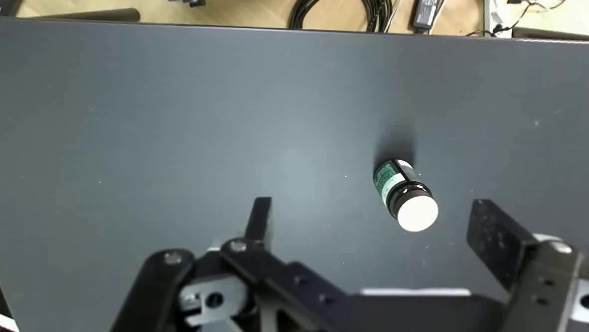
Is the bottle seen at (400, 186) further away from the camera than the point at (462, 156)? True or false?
false

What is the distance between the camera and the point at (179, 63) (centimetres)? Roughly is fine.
Estimated at 50 cm.

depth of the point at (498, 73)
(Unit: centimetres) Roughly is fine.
Roughly 53 cm from the viewpoint.

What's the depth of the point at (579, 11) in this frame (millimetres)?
It's about 1346 mm away.

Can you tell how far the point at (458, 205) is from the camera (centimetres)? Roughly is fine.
62 cm from the camera.

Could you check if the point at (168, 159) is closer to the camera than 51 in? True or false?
true

